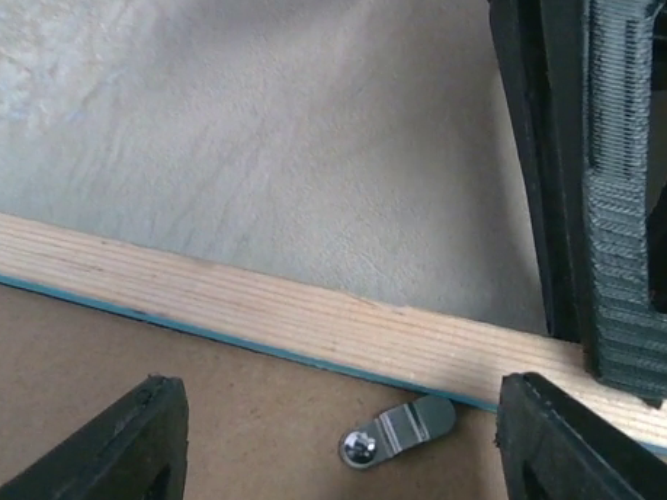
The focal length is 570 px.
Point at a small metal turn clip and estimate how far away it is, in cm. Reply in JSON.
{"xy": [400, 429], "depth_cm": 11.1}
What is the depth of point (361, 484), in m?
0.112
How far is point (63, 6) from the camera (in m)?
0.187
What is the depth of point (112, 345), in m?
0.134
